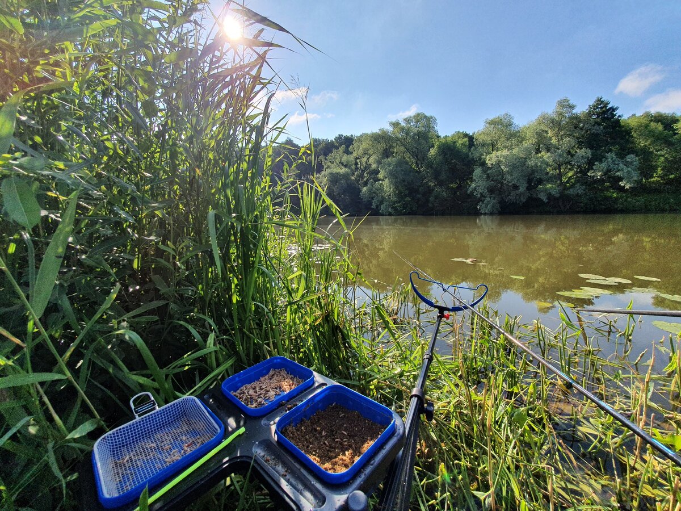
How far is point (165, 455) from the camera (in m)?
0.444
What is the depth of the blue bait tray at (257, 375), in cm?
62.7
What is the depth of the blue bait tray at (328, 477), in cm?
54.1
